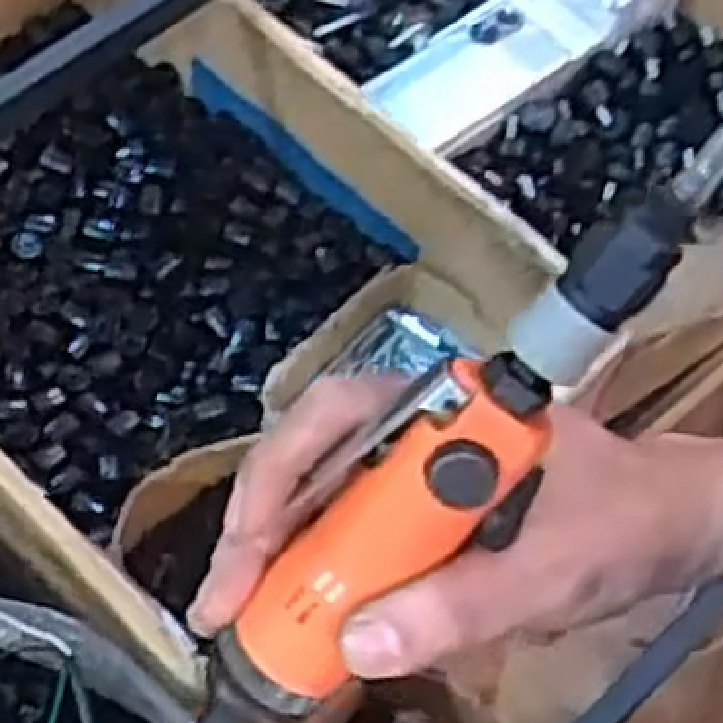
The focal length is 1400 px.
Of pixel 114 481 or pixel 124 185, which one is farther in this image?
pixel 124 185

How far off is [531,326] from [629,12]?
0.734 meters

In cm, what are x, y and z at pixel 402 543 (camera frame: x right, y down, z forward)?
(1.2, 5.3, 40.8)

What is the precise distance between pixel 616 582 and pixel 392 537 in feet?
0.236

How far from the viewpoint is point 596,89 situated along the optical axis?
1.072 m

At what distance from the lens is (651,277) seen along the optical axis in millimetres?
373

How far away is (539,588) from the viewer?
41.4 cm

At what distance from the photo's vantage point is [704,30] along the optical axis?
3.592 ft

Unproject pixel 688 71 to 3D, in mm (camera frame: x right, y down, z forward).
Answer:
(242, -214, 1087)

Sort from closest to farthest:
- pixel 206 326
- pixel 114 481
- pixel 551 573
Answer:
pixel 551 573
pixel 114 481
pixel 206 326

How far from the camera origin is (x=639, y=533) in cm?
43.2

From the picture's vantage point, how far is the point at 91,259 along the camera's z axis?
0.954m

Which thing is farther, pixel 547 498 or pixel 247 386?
pixel 247 386

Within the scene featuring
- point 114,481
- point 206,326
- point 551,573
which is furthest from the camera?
point 206,326

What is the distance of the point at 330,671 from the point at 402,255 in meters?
0.546

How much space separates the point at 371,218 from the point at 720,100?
1.007 feet

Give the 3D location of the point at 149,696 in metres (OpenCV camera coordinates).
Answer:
(-0.105, 0.167, 0.682)

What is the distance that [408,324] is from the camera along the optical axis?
953 mm

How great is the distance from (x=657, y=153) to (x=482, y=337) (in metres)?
0.243

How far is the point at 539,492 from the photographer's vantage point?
421mm

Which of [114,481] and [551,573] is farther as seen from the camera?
[114,481]

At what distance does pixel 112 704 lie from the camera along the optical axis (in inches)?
27.44

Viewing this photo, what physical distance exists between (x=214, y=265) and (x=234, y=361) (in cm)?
6.9
